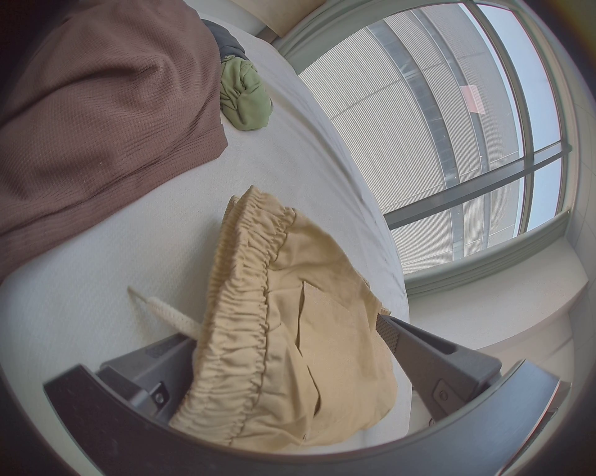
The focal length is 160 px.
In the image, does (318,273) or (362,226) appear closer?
(318,273)

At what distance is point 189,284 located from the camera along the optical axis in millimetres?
92

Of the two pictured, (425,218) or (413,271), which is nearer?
(425,218)

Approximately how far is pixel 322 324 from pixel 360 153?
4.116 feet

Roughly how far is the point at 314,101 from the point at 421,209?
116.4cm

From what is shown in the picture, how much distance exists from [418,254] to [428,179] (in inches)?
30.57

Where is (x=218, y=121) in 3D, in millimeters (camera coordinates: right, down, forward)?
(-86, -127, 139)

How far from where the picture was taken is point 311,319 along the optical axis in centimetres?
13.2

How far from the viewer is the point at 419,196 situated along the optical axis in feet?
3.772

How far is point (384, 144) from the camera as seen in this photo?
3.195 ft

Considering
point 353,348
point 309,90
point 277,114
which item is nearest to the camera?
point 353,348

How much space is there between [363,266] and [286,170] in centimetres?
27.8

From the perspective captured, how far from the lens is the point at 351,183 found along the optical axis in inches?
21.22

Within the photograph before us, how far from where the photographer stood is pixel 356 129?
95.6 cm

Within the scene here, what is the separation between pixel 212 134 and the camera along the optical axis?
12.9cm

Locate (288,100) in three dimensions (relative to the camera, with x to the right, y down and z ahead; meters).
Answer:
(-0.025, -0.365, 0.344)

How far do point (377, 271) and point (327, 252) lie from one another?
15.71 inches

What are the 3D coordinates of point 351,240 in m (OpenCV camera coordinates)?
(0.119, 0.004, 0.348)

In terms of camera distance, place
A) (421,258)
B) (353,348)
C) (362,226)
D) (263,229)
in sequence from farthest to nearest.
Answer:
(421,258)
(362,226)
(353,348)
(263,229)

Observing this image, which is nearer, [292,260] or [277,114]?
[292,260]

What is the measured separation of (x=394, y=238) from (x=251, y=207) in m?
1.580

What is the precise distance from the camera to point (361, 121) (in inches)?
35.93

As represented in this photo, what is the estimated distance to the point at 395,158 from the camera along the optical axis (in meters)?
1.016
